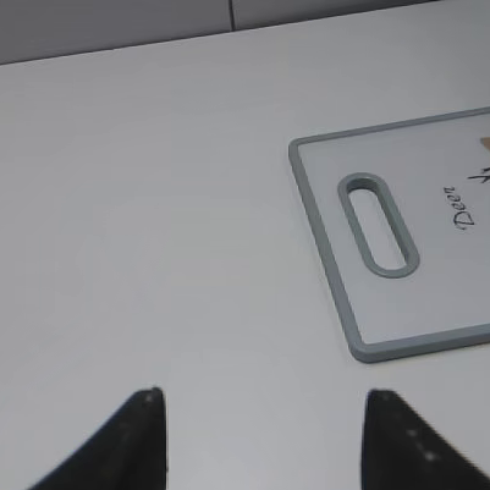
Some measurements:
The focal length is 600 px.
range to the grey handle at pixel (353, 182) from gripper tips: 391 mm
